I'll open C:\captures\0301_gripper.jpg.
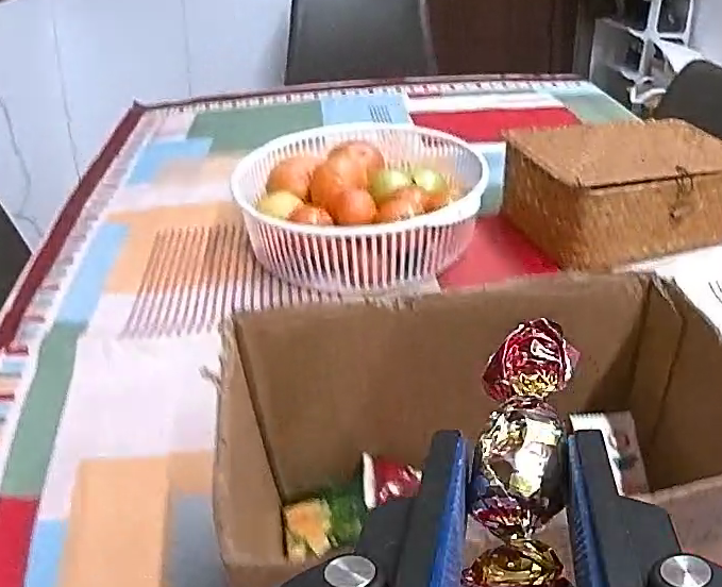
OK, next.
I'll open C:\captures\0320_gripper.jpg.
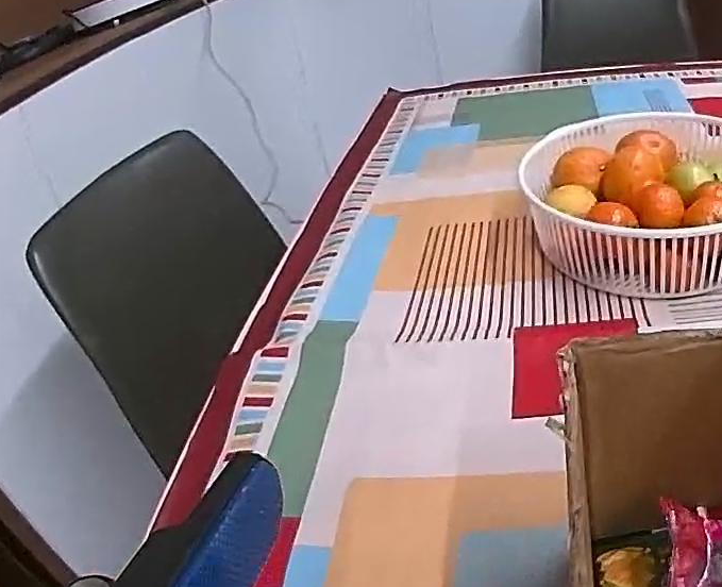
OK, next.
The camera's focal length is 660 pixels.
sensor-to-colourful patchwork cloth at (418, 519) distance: 386 mm
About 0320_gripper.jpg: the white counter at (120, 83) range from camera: 1164 mm
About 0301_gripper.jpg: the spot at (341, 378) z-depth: 344 mm
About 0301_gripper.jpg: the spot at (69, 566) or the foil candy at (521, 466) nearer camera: the foil candy at (521, 466)
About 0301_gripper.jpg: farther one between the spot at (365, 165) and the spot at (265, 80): the spot at (265, 80)
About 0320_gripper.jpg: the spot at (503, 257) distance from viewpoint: 602 mm
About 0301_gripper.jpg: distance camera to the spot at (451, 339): 336 mm
